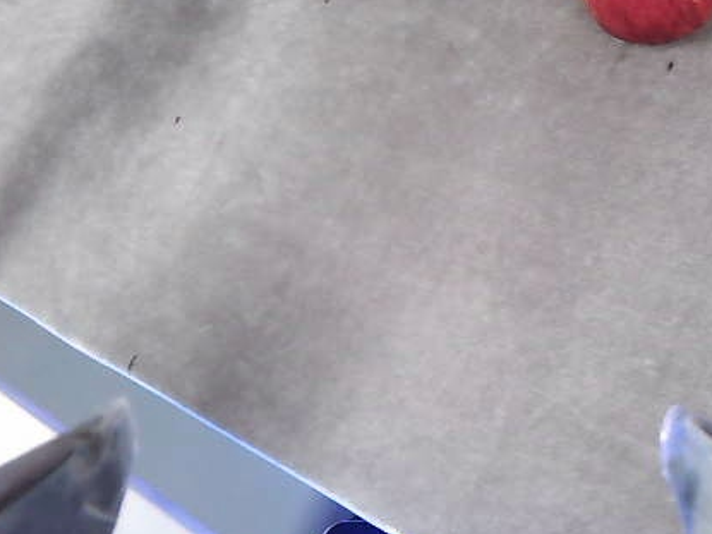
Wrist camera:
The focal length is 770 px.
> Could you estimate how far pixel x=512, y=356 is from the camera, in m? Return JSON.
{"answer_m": 0.356}
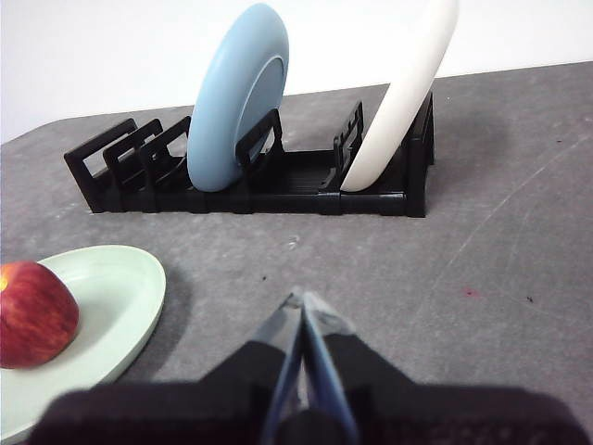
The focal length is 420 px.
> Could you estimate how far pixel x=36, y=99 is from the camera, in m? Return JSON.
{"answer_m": 0.963}
